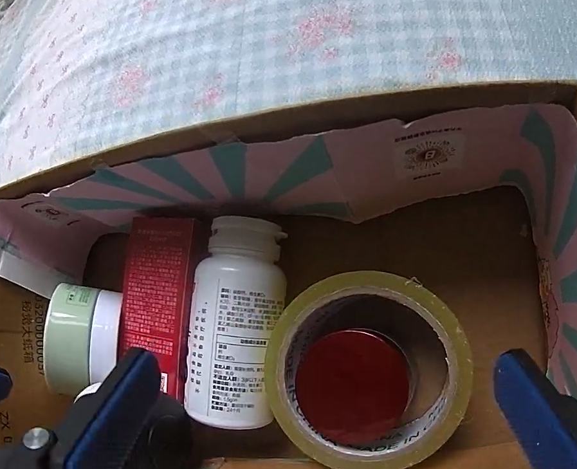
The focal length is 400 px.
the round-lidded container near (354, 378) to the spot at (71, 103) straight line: 35.3 centimetres.
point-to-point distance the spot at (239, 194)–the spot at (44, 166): 25.5 centimetres.
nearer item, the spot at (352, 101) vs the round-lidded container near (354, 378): The spot at (352, 101).
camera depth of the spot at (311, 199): 19.2 centimetres.
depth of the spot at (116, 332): 19.7 centimetres.
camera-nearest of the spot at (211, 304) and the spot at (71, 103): The spot at (211, 304).
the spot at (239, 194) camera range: 19.6 centimetres.
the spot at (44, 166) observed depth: 32.6 centimetres.
